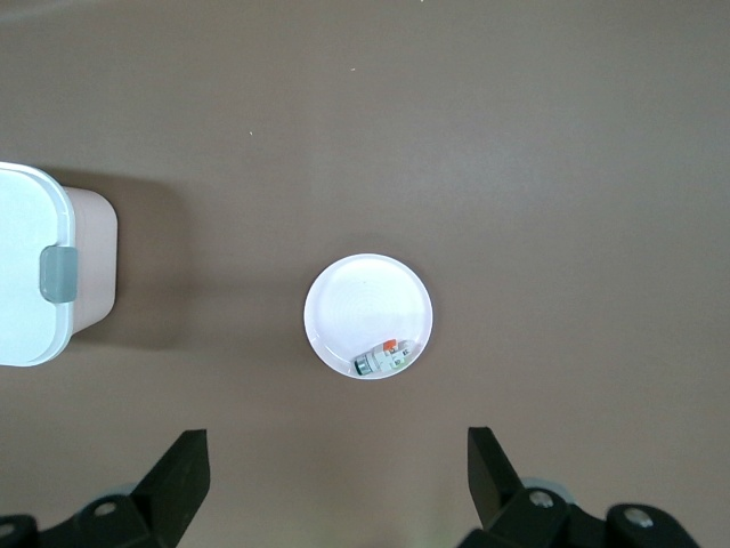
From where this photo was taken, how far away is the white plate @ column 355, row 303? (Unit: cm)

64.1 centimeters

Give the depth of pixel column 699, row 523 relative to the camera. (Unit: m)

0.667 meters

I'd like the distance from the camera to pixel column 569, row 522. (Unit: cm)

9.8 centimeters

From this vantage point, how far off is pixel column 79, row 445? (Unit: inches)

27.7 inches

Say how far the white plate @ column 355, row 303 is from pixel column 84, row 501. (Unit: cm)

55.8 centimeters

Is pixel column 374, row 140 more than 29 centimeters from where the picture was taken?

Yes

